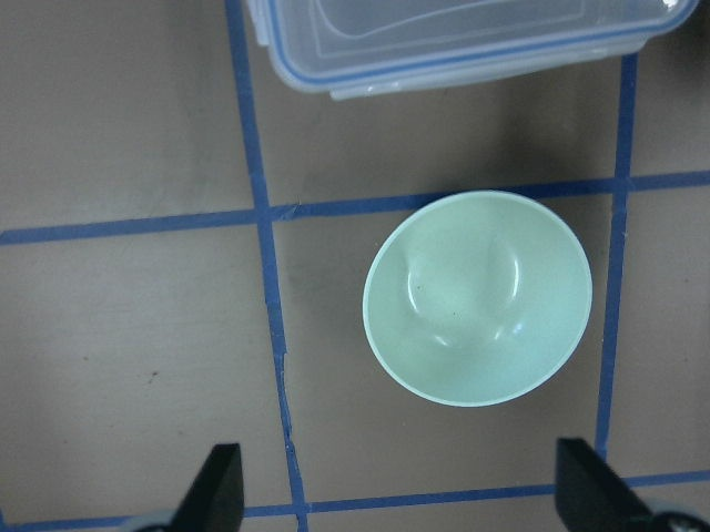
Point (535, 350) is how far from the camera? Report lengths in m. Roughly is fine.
Somewhere near 0.33 meters.
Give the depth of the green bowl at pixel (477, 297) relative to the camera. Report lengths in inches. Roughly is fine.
It's about 14 inches away.
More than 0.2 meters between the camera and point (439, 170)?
Yep
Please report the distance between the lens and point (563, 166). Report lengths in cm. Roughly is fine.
Looks like 34 centimeters.
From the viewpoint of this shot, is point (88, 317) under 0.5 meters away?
Yep
